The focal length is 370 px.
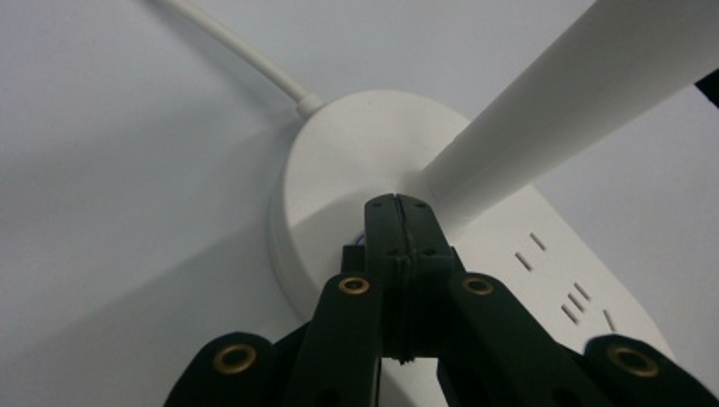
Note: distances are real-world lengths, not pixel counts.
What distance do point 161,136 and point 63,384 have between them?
80 millimetres

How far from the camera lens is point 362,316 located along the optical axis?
0.202ft

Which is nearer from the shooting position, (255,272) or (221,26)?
(255,272)

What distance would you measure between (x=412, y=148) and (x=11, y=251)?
0.125m

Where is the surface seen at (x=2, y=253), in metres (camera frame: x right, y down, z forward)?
(-0.098, 0.014, 0.101)

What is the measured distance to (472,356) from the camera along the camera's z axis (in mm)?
60

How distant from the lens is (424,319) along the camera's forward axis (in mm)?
76

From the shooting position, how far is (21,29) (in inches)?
5.06

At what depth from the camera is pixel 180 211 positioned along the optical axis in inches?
4.85

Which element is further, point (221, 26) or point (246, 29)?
point (246, 29)

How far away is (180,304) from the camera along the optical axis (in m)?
0.112

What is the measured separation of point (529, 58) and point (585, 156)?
7.9cm

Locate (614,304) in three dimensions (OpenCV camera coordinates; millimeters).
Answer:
(97, 38, 139)

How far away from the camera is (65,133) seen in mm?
120

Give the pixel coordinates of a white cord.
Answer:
(236,44)

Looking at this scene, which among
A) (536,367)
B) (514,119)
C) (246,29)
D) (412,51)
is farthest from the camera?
(412,51)

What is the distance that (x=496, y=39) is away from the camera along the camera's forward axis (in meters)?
0.247

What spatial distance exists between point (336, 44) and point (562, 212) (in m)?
0.149
